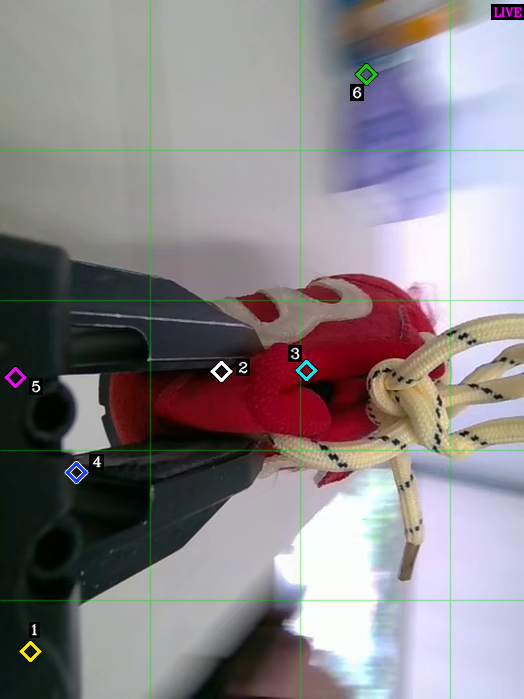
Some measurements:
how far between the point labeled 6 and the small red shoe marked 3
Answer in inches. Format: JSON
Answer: {"value_in": 17.1}
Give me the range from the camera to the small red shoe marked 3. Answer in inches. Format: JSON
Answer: {"value_in": 3.3}
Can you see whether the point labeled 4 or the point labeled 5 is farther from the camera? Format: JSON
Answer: {"value": "point labeled 4"}
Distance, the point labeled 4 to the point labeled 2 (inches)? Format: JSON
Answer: {"value_in": 1.1}
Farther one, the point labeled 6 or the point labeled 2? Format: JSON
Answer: {"value": "point labeled 6"}
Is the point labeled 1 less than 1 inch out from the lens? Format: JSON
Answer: {"value": false}
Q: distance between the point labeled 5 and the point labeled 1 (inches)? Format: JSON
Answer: {"value_in": 1.2}
